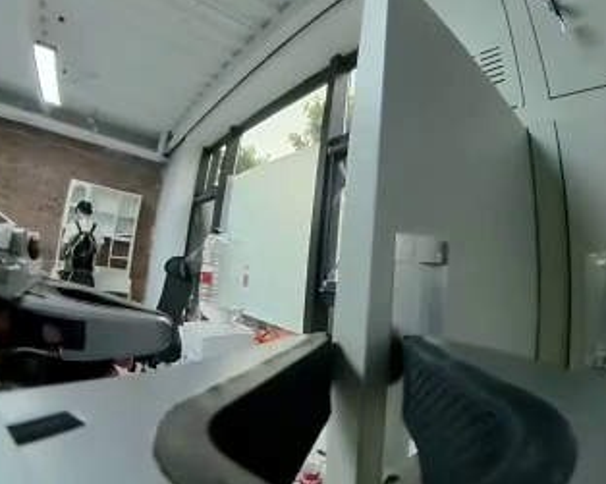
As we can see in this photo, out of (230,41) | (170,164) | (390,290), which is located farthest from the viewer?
(170,164)

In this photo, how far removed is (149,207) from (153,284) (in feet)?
3.527

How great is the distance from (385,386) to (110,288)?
184.00 inches

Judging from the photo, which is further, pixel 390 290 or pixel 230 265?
pixel 230 265

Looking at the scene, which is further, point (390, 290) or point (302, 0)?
point (302, 0)

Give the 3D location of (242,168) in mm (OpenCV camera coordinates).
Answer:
(-628, -721, 2914)

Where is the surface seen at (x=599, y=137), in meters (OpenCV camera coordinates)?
(0.282, -0.091, 0.177)

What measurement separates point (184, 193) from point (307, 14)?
2852 mm

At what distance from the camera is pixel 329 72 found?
1830mm

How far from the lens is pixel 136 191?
402.8 cm

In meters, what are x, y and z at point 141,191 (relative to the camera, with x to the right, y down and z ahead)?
(-2.334, -0.645, 4.063)

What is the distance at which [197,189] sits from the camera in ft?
12.558

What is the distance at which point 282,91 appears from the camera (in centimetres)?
228.0

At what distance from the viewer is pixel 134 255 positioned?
4068 mm

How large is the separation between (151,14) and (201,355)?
2.344 meters

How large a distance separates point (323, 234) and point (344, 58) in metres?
1.198

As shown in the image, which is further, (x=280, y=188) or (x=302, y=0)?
(x=280, y=188)

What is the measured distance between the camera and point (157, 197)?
164.62 inches

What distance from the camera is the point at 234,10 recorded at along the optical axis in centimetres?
172.1

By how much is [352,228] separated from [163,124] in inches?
173.22

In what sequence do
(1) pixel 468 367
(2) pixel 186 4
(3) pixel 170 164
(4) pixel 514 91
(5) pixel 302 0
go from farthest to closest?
1. (3) pixel 170 164
2. (2) pixel 186 4
3. (5) pixel 302 0
4. (4) pixel 514 91
5. (1) pixel 468 367

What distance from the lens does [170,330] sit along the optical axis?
21.7cm

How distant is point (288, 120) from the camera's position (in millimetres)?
2274
